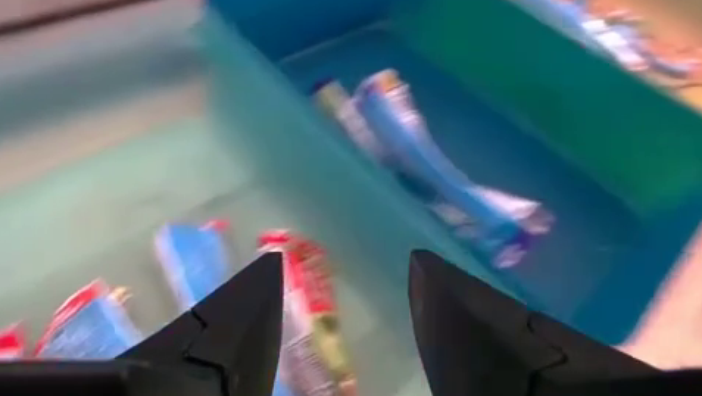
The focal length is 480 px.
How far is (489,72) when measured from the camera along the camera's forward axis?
1.146 ft

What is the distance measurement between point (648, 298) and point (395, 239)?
0.10 m

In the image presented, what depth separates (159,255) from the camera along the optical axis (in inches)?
8.79

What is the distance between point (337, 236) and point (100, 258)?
114 millimetres

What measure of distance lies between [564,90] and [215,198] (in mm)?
232

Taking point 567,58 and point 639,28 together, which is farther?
point 639,28

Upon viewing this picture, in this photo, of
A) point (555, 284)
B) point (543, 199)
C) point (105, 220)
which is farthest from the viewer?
point (543, 199)

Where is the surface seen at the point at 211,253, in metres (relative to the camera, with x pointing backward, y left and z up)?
(-0.222, 0.067, -0.027)

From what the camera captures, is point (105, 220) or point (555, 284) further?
point (555, 284)

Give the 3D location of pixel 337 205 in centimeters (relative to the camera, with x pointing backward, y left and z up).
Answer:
(-22.4, 0.7, -0.3)

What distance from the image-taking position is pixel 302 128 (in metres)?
0.22

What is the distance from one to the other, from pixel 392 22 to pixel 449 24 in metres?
0.05

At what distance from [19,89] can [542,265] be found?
317mm

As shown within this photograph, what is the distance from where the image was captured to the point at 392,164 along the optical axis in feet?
0.89

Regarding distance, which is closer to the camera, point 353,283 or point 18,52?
point 353,283

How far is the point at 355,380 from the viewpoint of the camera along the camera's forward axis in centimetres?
20.9

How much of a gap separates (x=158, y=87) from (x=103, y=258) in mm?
122

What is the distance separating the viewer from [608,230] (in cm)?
30.3

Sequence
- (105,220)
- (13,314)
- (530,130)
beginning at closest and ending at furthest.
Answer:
1. (13,314)
2. (105,220)
3. (530,130)

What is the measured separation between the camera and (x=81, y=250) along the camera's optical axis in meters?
0.21

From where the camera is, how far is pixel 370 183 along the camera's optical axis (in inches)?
7.87

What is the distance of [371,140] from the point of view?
0.888ft

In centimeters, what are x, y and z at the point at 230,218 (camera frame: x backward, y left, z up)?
(-24.5, 6.4, -1.1)
